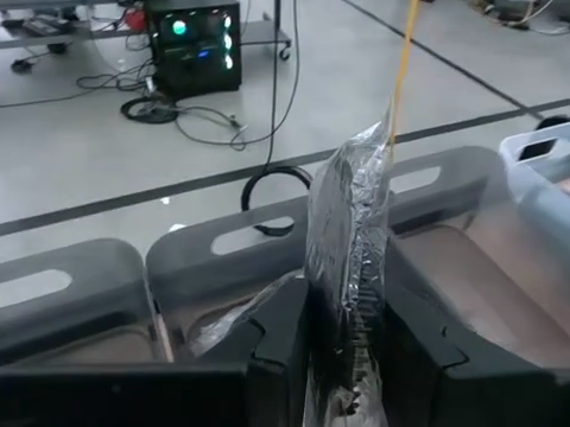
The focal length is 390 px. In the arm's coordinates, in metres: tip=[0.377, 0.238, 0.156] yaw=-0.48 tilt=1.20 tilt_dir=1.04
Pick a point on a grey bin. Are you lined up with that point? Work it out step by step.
Grey bin: pixel (236, 285)
Spot straight below the gripper: (334, 284)
Error right in the image ≈ -0.040 m
Error up in the image ≈ 0.104 m
Image right, in the arm's axes = (cos(yaw), sin(yaw)) = (cos(-0.48), sin(-0.48)) = (0.887, -0.462)
Image up, in the arm's axes = (-sin(yaw), cos(yaw)) = (0.462, 0.887)
Move = error right · image right + error up · image up = -0.040 · (0.887, -0.462) + 0.104 · (0.462, 0.887) = (0.013, 0.111) m
Target = tip + move = (0.377, 0.238) + (0.013, 0.111) = (0.390, 0.349) m
Length of the move = √(0.013² + 0.111²) = 0.112 m
Lined up (within 0.02 m)? 0.112 ≥ 0.02, so no
